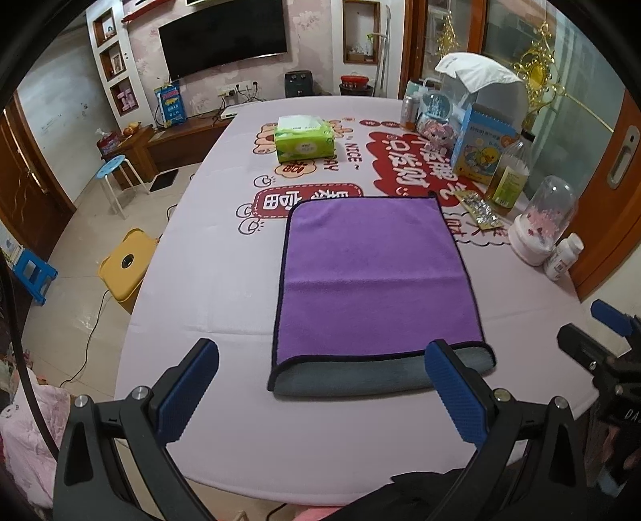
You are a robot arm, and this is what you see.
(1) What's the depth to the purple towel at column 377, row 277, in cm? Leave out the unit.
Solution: 35.3
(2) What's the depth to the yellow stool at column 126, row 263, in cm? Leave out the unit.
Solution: 78.5
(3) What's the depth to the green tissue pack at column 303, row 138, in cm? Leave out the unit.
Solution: 49.0
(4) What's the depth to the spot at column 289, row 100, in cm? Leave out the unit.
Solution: 82.0
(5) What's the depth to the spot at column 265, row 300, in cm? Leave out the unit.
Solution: 34.4
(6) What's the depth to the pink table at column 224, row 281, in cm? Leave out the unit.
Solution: 36.5
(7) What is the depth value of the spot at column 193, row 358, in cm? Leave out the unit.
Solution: 8.7
